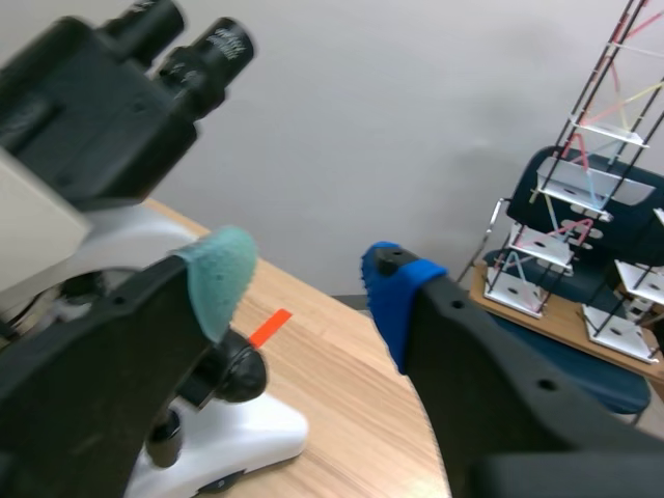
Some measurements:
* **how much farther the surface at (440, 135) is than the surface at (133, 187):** 1007 mm
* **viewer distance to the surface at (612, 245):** 1150 mm
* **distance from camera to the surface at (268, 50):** 1004 mm
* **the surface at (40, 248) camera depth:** 163 mm
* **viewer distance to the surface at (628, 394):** 944 mm
